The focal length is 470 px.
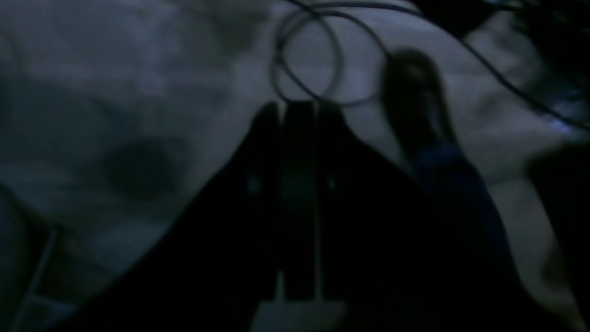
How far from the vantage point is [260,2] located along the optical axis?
2.123 ft

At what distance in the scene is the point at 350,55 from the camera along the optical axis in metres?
0.686

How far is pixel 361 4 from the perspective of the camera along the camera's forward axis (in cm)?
63.5

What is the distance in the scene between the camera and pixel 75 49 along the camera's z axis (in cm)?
72.2

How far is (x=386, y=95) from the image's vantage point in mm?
724

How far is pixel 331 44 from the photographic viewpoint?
67.7 centimetres

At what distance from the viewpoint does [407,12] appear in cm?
63.6

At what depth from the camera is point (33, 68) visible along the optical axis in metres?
0.753

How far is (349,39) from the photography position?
670mm

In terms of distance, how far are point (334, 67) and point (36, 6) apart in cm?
42.8

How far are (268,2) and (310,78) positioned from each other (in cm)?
13.1

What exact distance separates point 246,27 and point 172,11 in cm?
10.4

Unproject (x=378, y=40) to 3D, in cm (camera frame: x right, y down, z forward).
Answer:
(12.2, -18.2, 66.6)

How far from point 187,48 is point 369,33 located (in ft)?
0.881

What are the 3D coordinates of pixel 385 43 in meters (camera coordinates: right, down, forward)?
(0.134, -0.179, 0.669)

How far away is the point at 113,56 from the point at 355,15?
0.368m

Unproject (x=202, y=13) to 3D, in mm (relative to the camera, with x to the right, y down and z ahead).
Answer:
(-128, -215, 667)

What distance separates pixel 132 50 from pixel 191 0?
0.129m
